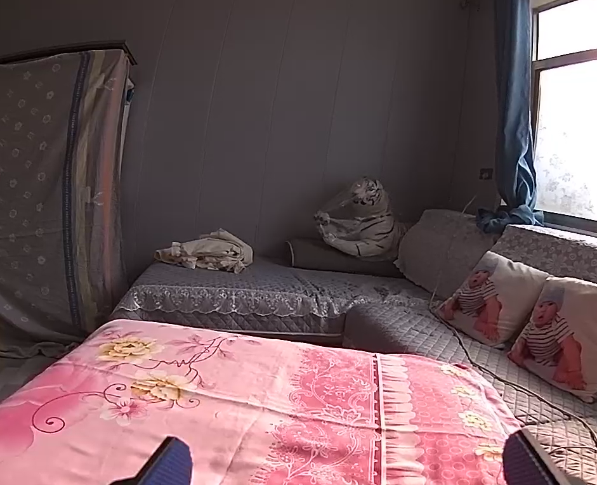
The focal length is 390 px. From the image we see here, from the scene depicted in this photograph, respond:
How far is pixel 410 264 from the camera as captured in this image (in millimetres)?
2349

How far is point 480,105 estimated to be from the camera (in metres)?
2.474

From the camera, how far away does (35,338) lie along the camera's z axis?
177.0 cm

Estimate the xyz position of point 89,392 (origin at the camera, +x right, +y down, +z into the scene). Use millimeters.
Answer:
(-299, 188, 460)

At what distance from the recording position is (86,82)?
5.697 feet

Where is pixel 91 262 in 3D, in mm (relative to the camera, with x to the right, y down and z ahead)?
(-1088, 49, 1853)

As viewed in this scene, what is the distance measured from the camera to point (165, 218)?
2.370m

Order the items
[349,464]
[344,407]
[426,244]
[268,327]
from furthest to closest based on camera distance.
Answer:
[426,244] → [268,327] → [344,407] → [349,464]

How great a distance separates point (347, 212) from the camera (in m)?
2.412

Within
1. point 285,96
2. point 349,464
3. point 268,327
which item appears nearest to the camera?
point 349,464

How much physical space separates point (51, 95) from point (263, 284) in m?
1.582

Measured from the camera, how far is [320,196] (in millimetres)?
2567

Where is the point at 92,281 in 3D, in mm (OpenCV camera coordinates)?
(-1097, 152, 1863)

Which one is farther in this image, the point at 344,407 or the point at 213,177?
the point at 213,177

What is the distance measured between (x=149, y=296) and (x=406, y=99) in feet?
7.105

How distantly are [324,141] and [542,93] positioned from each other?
4.881ft

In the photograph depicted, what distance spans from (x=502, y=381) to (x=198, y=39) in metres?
2.551

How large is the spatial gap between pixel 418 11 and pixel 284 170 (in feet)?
5.513

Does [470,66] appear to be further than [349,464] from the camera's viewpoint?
Yes

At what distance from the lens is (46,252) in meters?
1.780

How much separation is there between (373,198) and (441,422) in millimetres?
2008

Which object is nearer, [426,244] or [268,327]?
[268,327]

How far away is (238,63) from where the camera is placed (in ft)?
7.798
